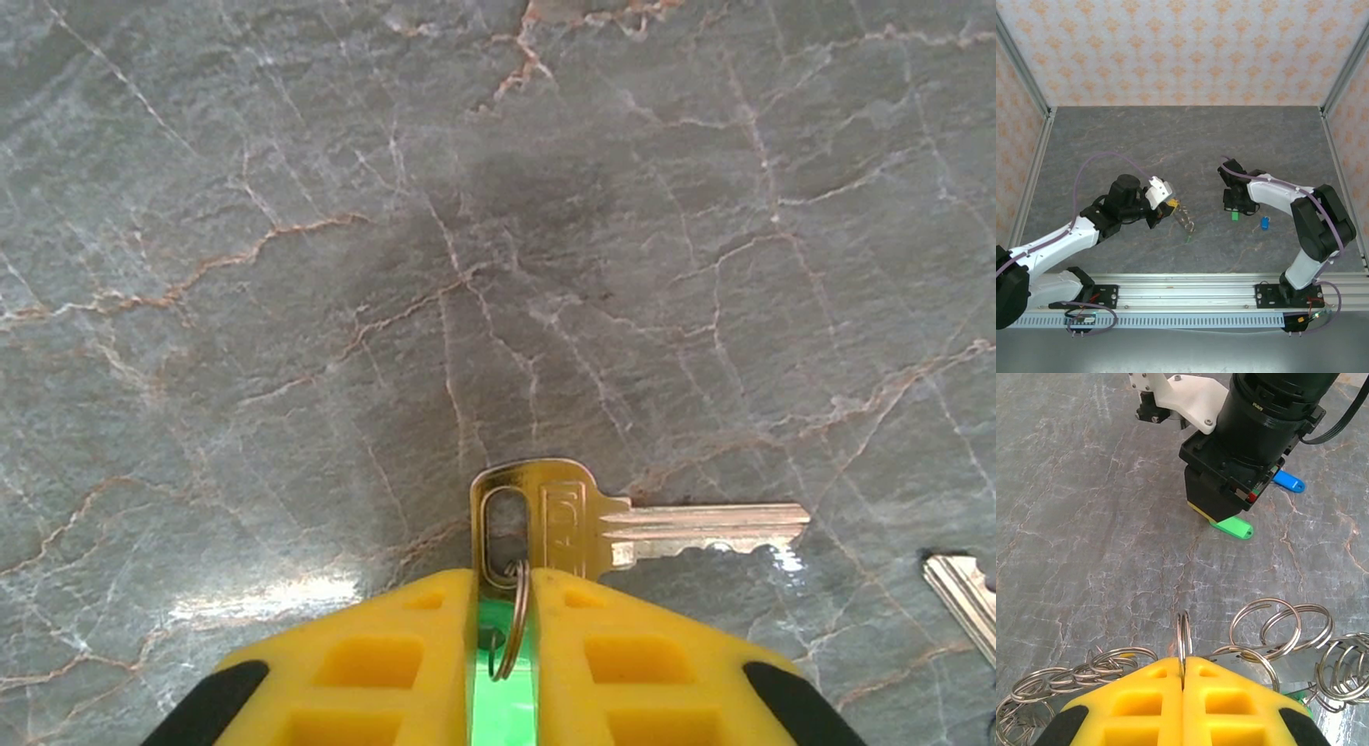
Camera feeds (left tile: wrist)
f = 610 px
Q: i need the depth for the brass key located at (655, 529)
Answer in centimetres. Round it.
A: Roughly 10 cm.
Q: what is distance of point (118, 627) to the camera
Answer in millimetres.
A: Point (118, 627) sits about 101 mm away.
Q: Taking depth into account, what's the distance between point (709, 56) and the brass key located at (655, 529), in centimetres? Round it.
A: 7 cm or so.
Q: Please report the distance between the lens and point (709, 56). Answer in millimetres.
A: 83 mm.
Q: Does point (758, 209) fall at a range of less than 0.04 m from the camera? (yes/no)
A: no
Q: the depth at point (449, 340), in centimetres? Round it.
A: Its depth is about 9 cm.
